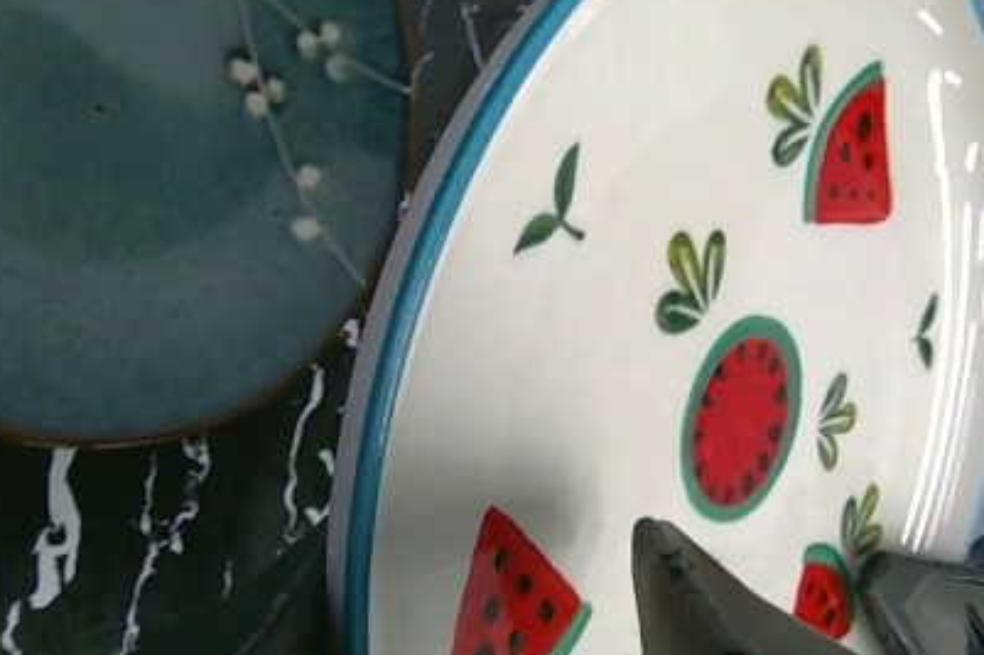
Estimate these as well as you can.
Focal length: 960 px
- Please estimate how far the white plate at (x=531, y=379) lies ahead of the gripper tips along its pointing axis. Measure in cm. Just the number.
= 0.7
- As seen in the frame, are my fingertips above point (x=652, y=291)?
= no
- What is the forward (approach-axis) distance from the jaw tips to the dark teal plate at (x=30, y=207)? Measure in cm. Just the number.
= 10.9
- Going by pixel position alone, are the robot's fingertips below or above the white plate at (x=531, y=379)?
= below
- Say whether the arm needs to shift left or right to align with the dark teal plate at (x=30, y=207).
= left
